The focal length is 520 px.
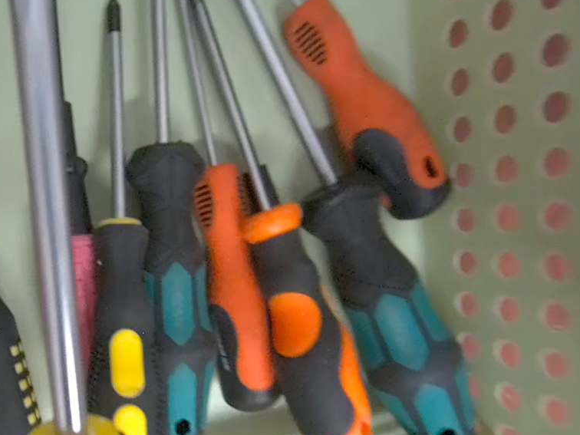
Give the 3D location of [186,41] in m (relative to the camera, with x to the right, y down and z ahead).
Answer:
(-0.039, -0.060, 0.200)

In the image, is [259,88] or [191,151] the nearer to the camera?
[191,151]

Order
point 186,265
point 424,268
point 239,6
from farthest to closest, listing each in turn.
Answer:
1. point 424,268
2. point 239,6
3. point 186,265

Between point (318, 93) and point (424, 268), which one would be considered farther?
point (424, 268)

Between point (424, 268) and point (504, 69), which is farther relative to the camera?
point (424, 268)

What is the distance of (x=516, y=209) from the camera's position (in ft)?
0.687

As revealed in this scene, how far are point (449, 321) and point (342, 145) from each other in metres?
0.078

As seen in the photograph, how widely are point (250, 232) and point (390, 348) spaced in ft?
0.214

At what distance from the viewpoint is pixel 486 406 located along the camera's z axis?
0.223m

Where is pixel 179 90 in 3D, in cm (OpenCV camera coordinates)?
(-4.1, -4.4, 19.9)

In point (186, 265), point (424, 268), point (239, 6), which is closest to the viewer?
point (186, 265)

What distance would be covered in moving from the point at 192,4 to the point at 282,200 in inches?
2.96

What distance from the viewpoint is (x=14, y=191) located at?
0.556ft

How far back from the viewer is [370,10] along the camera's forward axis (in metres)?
0.233

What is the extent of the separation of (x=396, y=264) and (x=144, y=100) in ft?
0.349

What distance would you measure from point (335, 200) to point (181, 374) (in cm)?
7.9

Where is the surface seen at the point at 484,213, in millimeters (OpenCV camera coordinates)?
(63, 1, 220)

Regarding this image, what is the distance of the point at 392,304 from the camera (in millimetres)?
205

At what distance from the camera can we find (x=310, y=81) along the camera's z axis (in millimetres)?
221

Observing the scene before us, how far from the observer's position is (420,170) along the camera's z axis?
0.217 metres

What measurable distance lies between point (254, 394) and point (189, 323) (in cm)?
3.6

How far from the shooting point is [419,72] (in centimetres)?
23.8

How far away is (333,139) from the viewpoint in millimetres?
225
